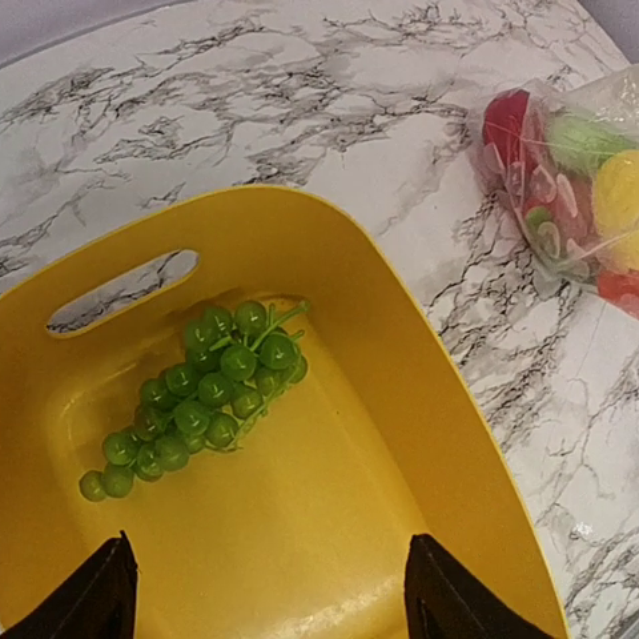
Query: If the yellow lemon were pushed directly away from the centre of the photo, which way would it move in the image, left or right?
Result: right
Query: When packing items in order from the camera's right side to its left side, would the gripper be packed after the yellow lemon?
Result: yes
